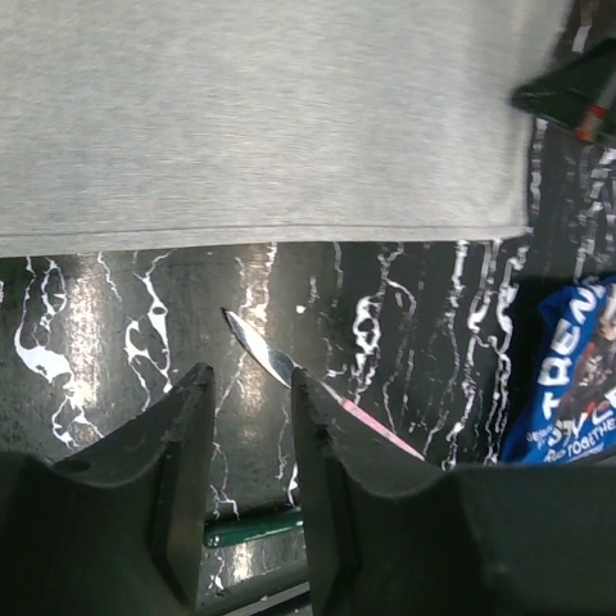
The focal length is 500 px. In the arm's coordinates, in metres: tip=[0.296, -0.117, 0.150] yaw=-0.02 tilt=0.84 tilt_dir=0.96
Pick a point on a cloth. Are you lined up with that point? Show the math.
Cloth: at (22, 127)
Going straight down, the gripper lands at: (119, 303)
Gap right in the picture: about -0.042 m
Gap up in the picture: about 0.085 m
Picture right, in the arm's axes = (cos(yaw), sin(yaw)) = (cos(-0.02), sin(-0.02)) = (1.000, -0.020)
Picture up, in the arm's axes = (-sin(yaw), cos(yaw)) = (0.020, 1.000)
Move = gap right * picture right + gap up * picture up = -0.042 * (1.000, -0.020) + 0.085 * (0.020, 1.000) = (-0.040, 0.086) m
New position = tip + move = (0.296, -0.117) + (-0.040, 0.086) = (0.256, -0.031) m
Distance to move = sqrt((-0.040)^2 + 0.086^2) = 0.095 m
Lined up (within 0.02 m)? 0.095 >= 0.02, so no
